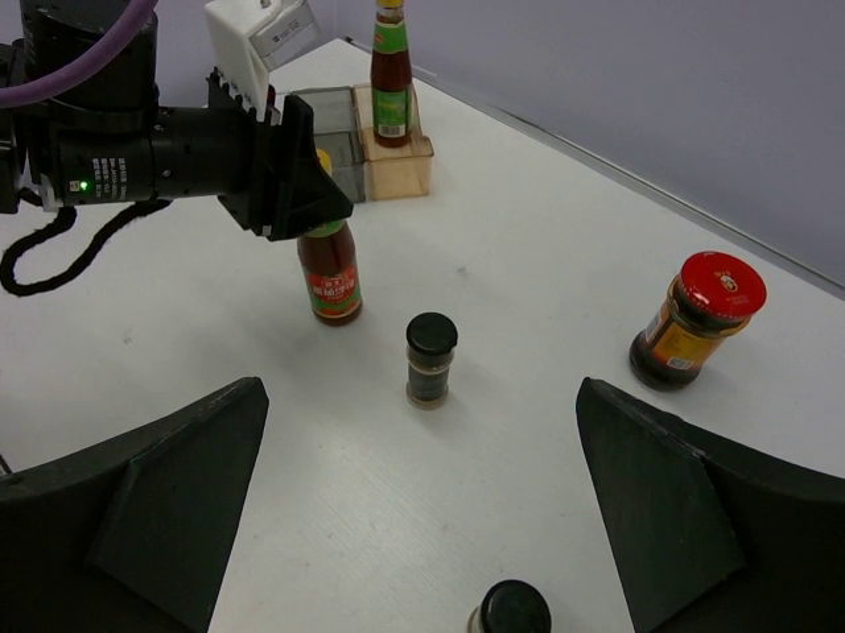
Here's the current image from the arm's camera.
What depth does the camera see the black-capped spice jar at (432, 332) at? -> Somewhere near 16.1 inches.
gripper aperture needed for the black-capped spice jar at (432, 332)? -> The black-capped spice jar at (432, 332): about 1.4 inches.
